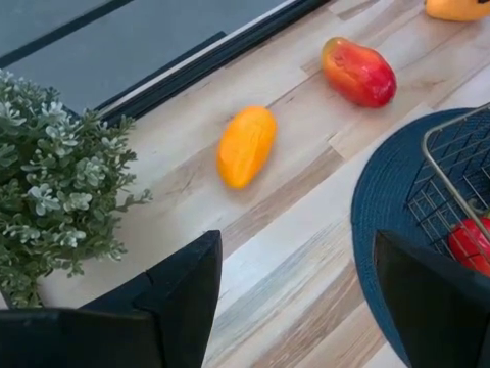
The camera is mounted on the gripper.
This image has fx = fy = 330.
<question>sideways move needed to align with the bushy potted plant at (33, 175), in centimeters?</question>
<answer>Around 16.9 centimeters left.</answer>
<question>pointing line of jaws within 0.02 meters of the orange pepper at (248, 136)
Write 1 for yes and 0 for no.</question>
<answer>0</answer>
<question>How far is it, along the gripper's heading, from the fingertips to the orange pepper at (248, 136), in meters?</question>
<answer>Roughly 0.283 meters ahead of the tips.</answer>
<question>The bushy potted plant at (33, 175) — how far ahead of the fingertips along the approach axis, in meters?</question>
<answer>That'd be 0.114 meters.</answer>
